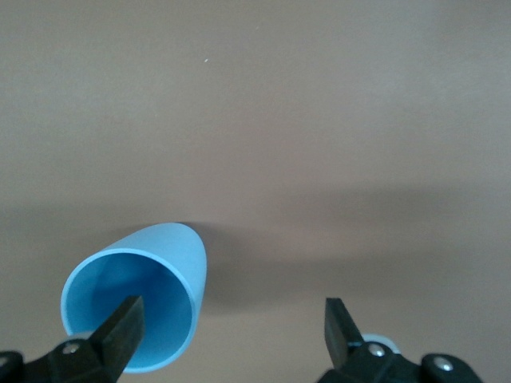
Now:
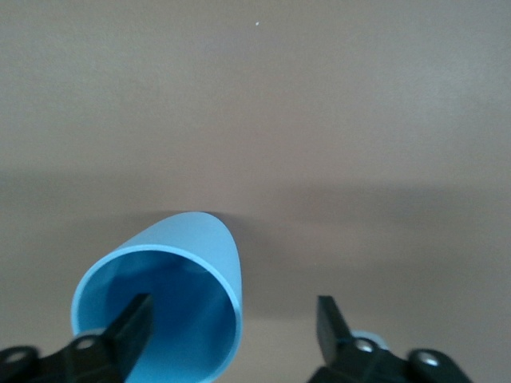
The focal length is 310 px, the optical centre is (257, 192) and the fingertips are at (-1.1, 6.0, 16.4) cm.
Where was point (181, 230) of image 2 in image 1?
[154, 238]
